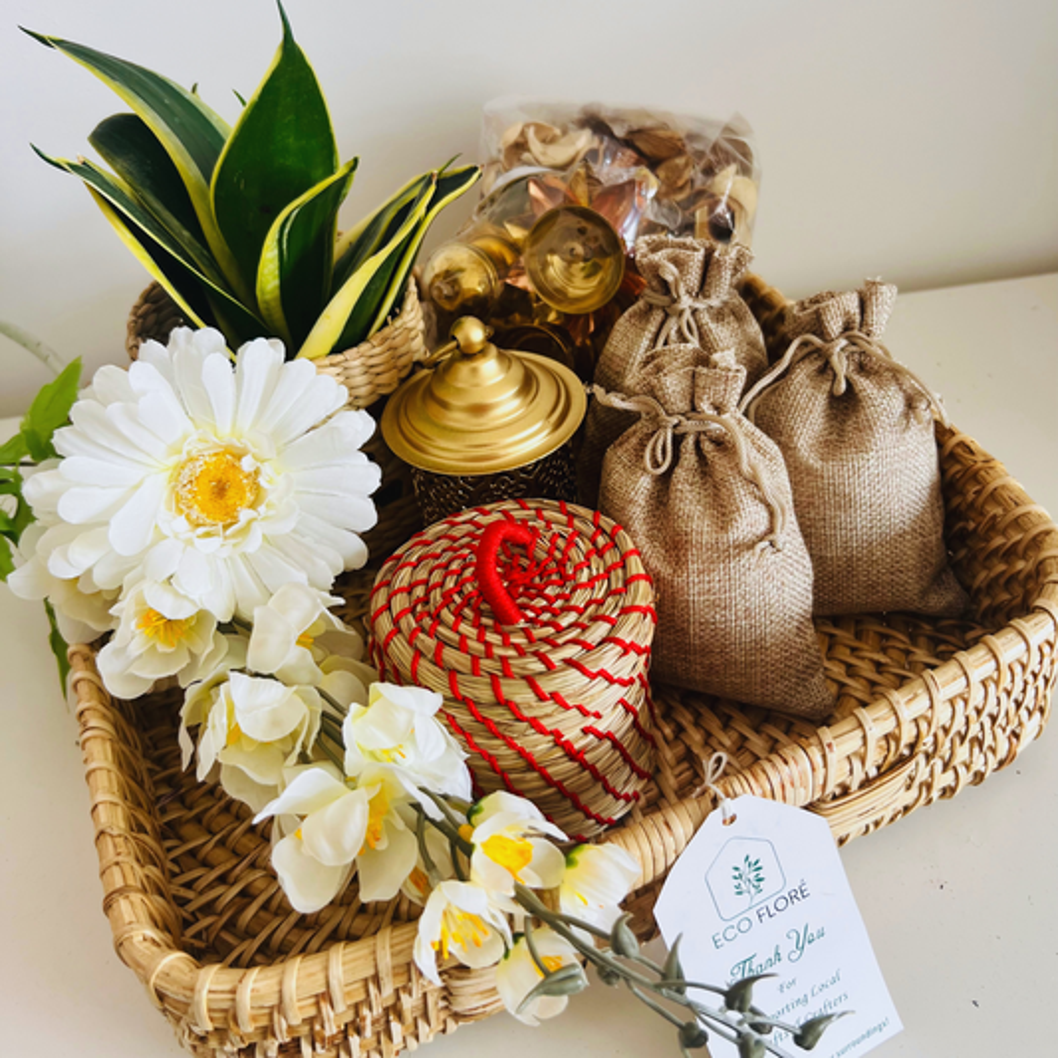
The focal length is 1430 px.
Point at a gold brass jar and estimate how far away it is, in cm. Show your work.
Location: (485, 425)
Edges: (382, 429), (582, 419)
Size in pixels = √((582 - 382)² + (429 - 419)²) = 200 px
True size ≈ 7.3 cm
Depth = focal length · true size / size in pixels = 1430 · 7.3 / 200 = 52.2 cm
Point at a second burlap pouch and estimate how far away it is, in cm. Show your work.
Location: (715, 536)
Edges: (660, 362), (771, 707)
Size in pixels = √((771 - 660)² + (707 - 362)²) = 362 px
True size ≈ 13.0 cm
Depth = focal length · true size / size in pixels = 1430 · 13.0 / 362 = 51.4 cm
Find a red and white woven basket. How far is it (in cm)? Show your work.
Location: (530, 652)
Edges: (451, 517), (622, 814)
Size in pixels = √((622 - 451)² + (814 - 517)²) = 343 px
True size ≈ 11.3 cm
Depth = focal length · true size / size in pixels = 1430 · 11.3 / 343 = 47.1 cm
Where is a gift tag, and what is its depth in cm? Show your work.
Location: (777, 925)
Edges: (703, 824), (868, 1049)
Size in pixels = √((868 - 703)² + (1049 - 824)²) = 279 px
True size ≈ 8.7 cm
Depth = focal length · true size / size in pixels = 1430 · 8.7 / 279 = 44.6 cm
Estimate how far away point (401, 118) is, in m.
0.667
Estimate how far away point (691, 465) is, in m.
0.510
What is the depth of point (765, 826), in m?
0.445
